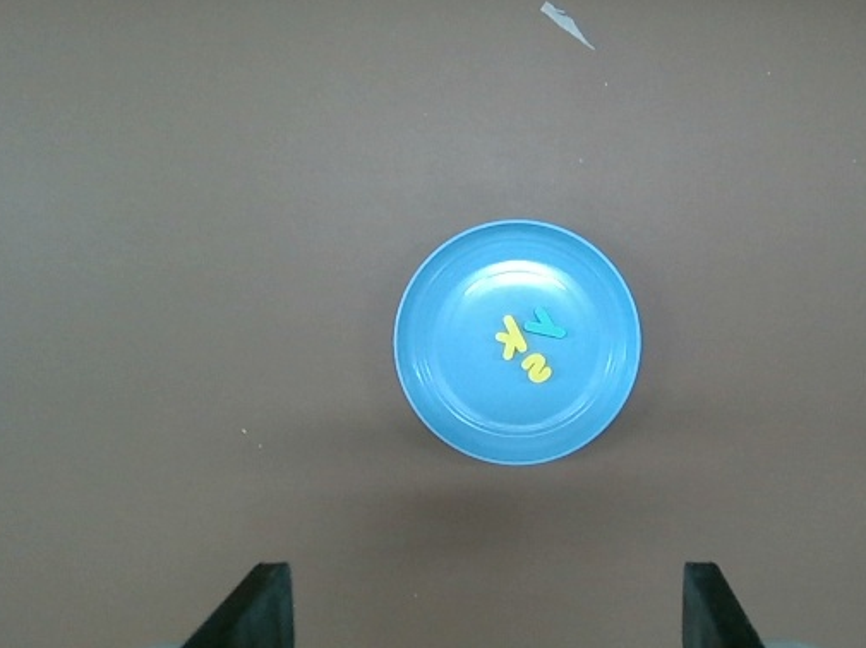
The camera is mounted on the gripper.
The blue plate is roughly 199mm across.
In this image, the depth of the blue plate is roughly 549mm.
